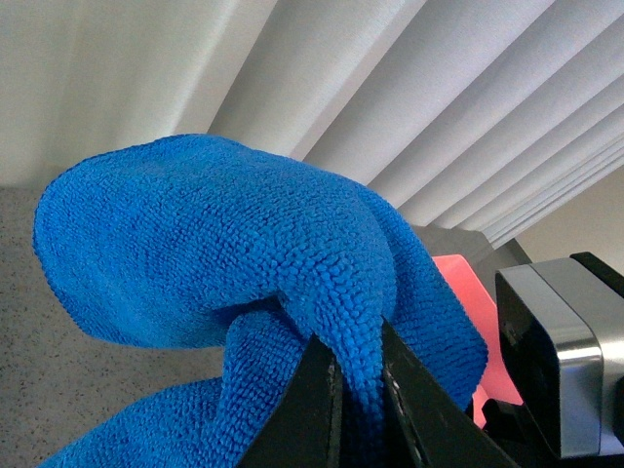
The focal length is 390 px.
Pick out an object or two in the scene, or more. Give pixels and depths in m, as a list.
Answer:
- towel [215, 245]: 0.098 m

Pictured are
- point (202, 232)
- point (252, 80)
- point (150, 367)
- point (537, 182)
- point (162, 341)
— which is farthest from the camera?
point (537, 182)

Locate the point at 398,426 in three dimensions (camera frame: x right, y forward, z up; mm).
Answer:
(16, 70, -34)

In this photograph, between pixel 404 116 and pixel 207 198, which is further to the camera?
pixel 404 116

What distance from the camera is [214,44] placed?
0.35 m

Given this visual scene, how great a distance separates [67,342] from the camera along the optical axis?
1.159ft

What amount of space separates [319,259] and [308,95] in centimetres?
41.9

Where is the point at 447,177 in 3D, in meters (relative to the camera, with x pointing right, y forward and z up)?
(0.291, 0.833, 0.134)

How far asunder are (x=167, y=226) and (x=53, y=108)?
375mm

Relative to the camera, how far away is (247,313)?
0.343ft

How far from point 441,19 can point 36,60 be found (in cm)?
44.2

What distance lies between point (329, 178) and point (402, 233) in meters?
0.03

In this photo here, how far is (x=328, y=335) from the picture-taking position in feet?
0.26

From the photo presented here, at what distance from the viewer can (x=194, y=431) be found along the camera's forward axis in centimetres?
9.3

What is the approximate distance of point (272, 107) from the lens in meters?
0.48

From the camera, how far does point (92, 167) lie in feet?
0.45

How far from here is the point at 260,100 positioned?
18.90 inches
